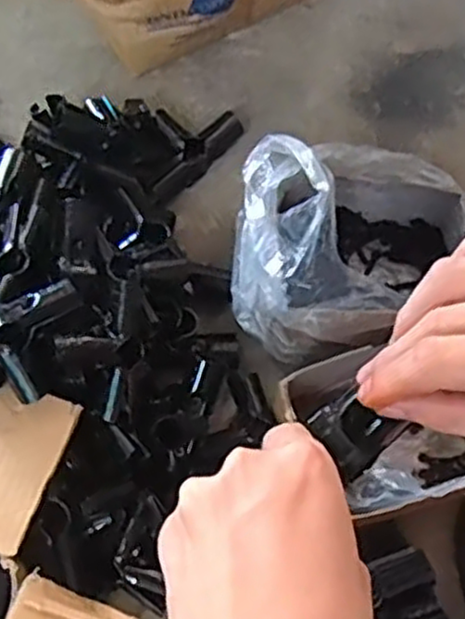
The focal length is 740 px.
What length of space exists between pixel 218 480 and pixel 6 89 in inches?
30.22

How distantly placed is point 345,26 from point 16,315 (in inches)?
23.20

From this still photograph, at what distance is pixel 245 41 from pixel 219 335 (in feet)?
1.299

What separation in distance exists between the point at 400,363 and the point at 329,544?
83 mm

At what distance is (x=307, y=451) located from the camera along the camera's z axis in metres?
0.278

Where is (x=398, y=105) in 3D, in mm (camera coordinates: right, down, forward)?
(197, -237, 926)

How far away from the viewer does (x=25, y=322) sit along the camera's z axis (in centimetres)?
59.0

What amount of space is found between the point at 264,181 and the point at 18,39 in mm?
416

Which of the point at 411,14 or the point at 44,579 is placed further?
the point at 411,14

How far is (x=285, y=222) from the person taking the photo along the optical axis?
2.280 ft

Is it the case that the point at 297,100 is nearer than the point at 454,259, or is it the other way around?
the point at 454,259

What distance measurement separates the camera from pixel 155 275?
68.0cm

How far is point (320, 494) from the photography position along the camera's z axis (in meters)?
0.266

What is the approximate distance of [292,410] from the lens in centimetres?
65.0

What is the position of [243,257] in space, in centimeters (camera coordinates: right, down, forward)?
(1.0, -4.8, 73.0)

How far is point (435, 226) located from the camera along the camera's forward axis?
2.667 ft

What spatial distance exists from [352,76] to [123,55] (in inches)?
10.61

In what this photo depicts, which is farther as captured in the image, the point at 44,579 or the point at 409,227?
the point at 409,227

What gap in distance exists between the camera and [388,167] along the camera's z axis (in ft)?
2.618

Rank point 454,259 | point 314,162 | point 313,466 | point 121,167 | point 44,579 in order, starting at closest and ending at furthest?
point 313,466
point 454,259
point 44,579
point 314,162
point 121,167

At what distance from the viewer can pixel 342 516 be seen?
0.267 meters

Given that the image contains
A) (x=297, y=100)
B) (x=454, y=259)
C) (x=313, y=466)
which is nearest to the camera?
(x=313, y=466)

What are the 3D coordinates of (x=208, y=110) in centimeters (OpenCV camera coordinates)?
(-2.9, -23.1, 91.4)
